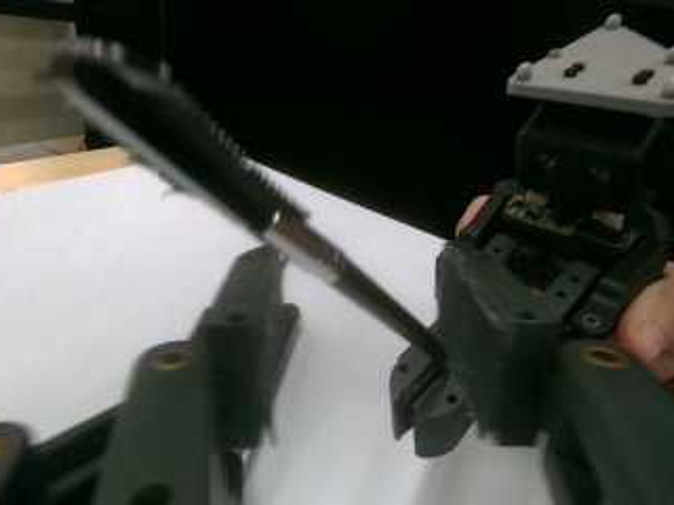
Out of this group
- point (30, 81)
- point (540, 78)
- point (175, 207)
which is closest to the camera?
point (540, 78)

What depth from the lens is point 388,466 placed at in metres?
0.236

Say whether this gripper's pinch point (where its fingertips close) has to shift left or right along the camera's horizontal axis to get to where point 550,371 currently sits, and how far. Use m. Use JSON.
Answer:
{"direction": "right", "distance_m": 0.030}

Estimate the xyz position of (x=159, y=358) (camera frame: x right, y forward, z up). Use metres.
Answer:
(-0.028, 0.070, -0.017)

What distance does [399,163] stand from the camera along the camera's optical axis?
1.004 meters

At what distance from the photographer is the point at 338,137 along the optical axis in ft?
3.494

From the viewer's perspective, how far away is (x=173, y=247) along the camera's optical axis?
36.5 centimetres

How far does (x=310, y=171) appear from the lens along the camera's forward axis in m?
1.138

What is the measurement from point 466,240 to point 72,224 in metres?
0.315

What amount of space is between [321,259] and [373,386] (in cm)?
22.8

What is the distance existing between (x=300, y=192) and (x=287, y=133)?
0.655m

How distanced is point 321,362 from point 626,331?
175 millimetres

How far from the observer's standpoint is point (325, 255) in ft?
0.240

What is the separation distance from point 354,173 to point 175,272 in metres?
0.778

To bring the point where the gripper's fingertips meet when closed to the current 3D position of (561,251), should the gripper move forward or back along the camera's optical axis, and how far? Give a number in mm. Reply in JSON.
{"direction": "forward", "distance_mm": 68}

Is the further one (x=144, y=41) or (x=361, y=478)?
(x=144, y=41)

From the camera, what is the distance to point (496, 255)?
7.27 inches

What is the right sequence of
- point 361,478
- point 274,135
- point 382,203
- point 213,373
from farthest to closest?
point 274,135
point 382,203
point 361,478
point 213,373

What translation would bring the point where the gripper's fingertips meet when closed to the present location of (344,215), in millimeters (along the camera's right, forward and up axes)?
(3, 390, 48)

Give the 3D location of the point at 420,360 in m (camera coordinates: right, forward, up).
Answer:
(0.025, 0.140, -0.033)

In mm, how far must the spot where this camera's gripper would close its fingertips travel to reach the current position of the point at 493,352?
42

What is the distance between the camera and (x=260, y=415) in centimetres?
7.6

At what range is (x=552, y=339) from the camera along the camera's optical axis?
0.244ft

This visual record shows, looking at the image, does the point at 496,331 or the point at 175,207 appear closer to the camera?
the point at 496,331

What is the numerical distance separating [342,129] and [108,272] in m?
0.811

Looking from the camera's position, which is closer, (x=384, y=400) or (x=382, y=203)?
(x=384, y=400)

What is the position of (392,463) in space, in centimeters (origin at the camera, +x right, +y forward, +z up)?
(2.9, 23.7, -11.0)
